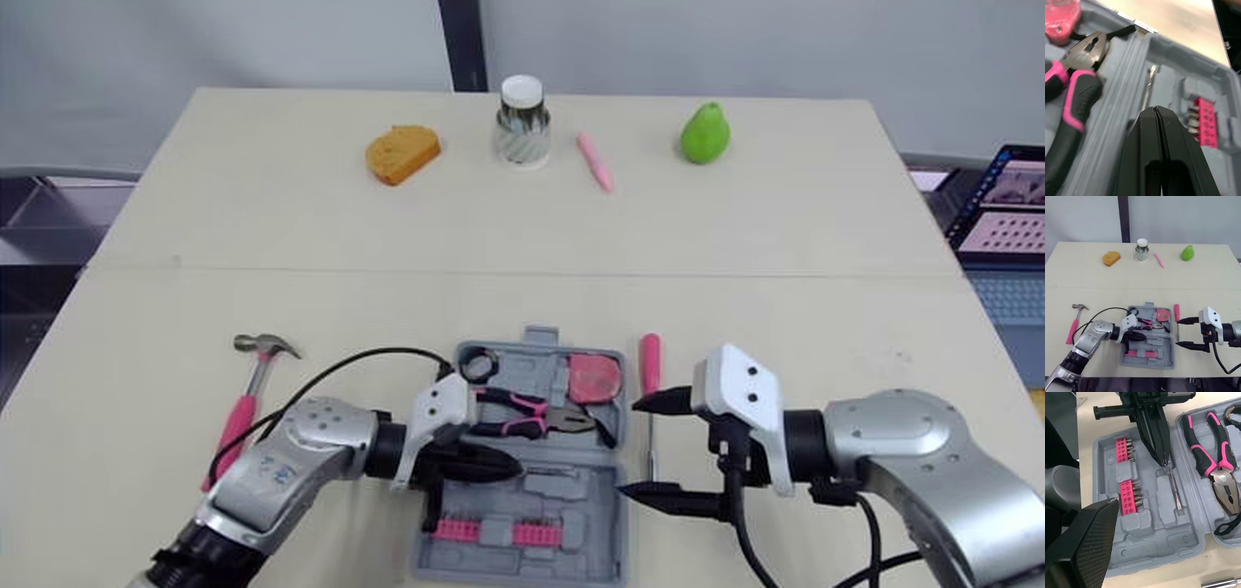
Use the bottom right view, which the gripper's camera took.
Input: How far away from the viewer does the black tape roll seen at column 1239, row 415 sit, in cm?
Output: The camera is 26.4 cm from the black tape roll seen at column 1239, row 415.
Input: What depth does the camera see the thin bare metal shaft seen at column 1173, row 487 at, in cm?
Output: Around 22.2 cm.
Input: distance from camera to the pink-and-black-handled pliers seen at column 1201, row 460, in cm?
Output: Its depth is about 22.2 cm.
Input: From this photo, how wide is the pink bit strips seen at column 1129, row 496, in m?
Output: About 0.016 m, judging by the image.
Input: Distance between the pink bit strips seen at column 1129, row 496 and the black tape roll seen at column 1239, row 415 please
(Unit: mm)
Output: Straight line: 193 mm.
